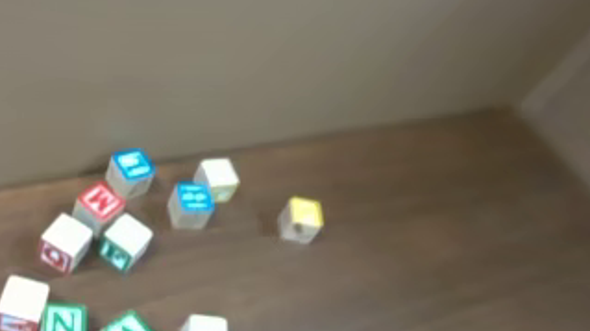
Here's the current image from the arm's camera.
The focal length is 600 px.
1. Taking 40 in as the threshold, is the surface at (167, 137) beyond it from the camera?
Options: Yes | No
No
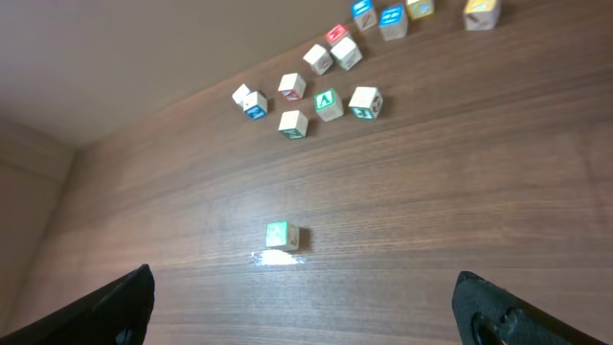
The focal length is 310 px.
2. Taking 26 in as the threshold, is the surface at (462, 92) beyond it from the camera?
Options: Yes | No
No
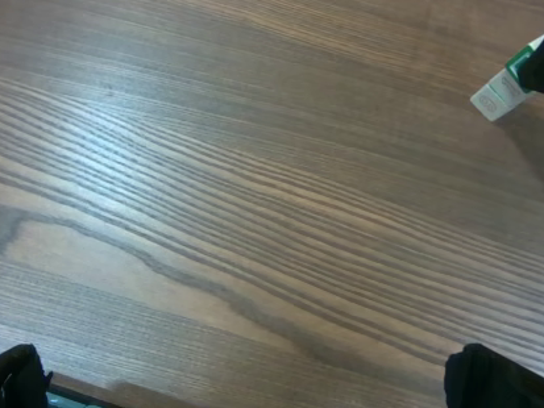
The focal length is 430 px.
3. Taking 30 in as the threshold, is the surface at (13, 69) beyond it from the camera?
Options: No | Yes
No
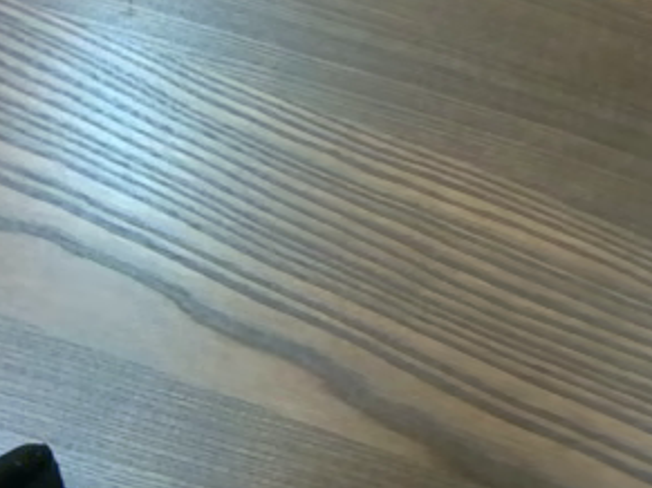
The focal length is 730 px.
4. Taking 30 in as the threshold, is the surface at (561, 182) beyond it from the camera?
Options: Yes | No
No
